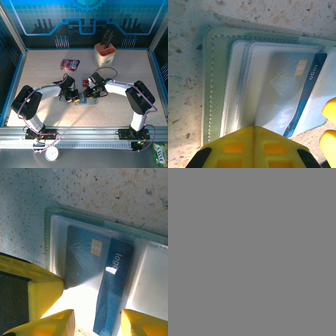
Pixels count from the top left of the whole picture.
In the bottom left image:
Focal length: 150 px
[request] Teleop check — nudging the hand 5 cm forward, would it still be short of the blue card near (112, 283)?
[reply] No.
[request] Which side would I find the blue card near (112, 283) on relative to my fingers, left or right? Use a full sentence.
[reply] Compared with the jaws, the blue card near (112, 283) is off to the right.
